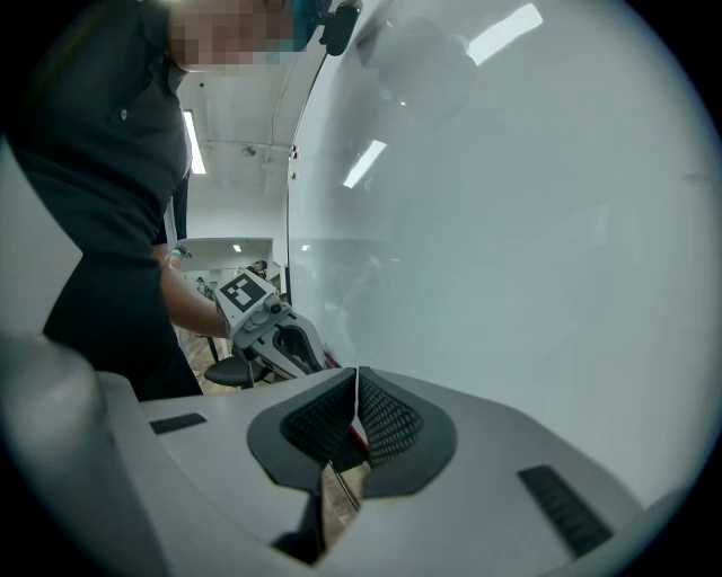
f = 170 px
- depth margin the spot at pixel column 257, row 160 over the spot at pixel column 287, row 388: 6.7 ft.
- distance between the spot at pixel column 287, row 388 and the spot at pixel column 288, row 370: 0.5 ft.
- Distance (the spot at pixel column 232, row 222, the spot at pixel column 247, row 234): 1.3 ft.
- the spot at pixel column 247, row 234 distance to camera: 10.0 ft.
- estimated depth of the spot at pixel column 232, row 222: 9.4 ft.
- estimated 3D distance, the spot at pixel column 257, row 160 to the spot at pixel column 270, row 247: 6.4 ft.
